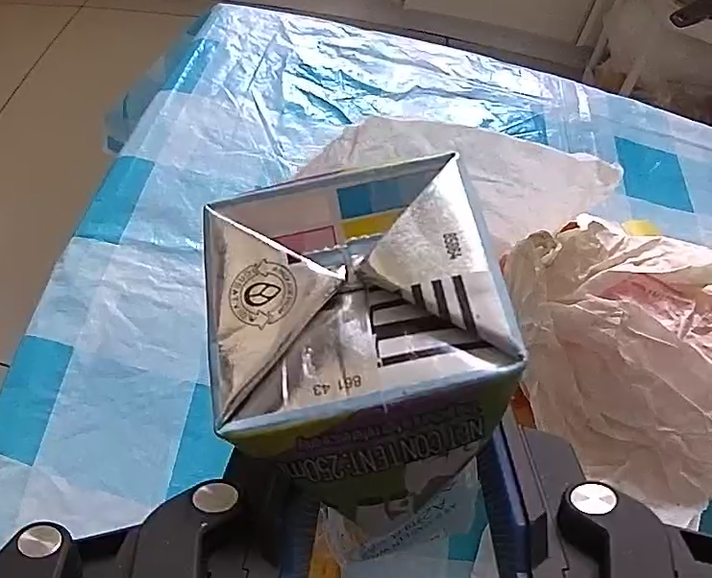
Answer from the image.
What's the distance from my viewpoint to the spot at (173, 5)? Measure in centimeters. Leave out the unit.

106.5

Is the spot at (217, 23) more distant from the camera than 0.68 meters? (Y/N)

N

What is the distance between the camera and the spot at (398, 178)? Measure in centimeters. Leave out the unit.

8.1

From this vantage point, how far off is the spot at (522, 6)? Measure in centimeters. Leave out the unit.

100.9

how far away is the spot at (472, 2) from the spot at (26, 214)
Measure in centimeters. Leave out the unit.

87.1

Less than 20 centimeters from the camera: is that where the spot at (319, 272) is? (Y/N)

Y

